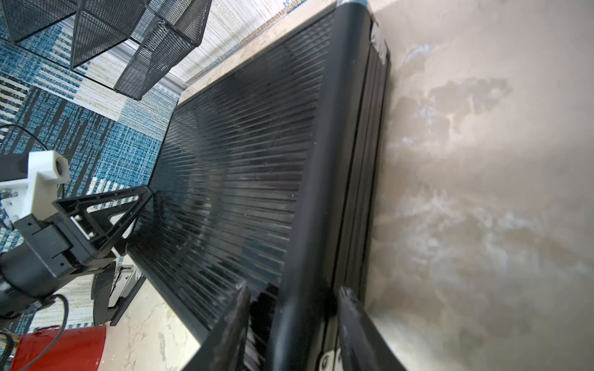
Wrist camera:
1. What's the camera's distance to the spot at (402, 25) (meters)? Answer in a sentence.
From where the picture was taken, the spot at (402, 25) is about 0.170 m away.
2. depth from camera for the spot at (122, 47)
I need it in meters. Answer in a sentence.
The distance from the camera to the spot at (122, 47) is 0.513 m.
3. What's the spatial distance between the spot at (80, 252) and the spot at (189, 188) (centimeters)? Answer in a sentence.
As the crow flies, the spot at (80, 252) to the spot at (189, 188) is 12.1 cm.
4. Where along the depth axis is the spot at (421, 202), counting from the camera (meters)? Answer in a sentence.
Seen from the camera, the spot at (421, 202) lies at a depth of 0.127 m.
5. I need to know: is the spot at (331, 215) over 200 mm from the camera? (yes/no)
no
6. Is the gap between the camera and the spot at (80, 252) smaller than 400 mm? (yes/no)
yes
